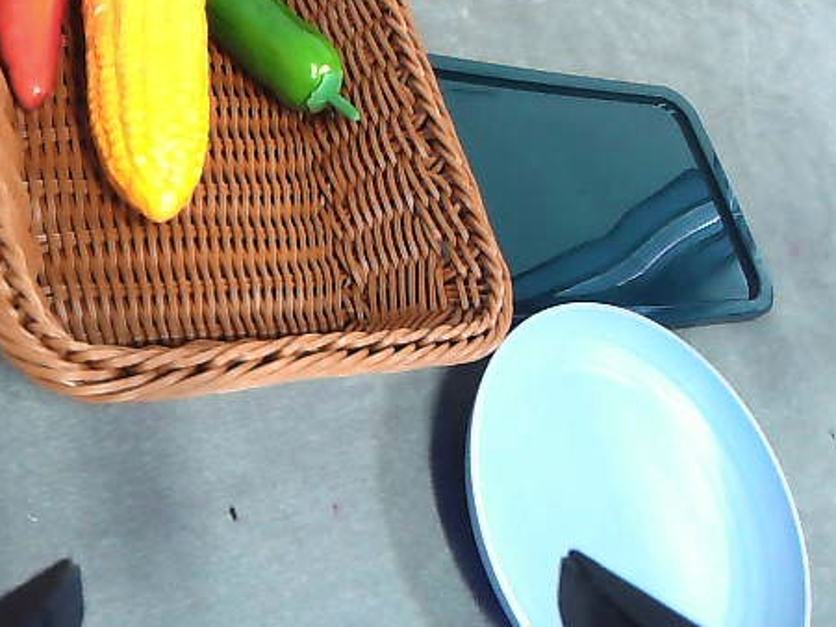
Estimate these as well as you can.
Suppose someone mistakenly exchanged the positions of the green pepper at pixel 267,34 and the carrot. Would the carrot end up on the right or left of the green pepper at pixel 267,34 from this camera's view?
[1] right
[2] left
[1]

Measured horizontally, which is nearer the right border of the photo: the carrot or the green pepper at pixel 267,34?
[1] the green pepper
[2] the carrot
[1]

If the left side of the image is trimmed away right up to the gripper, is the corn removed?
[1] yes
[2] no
[1]

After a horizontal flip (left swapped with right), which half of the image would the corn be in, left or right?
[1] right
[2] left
[1]

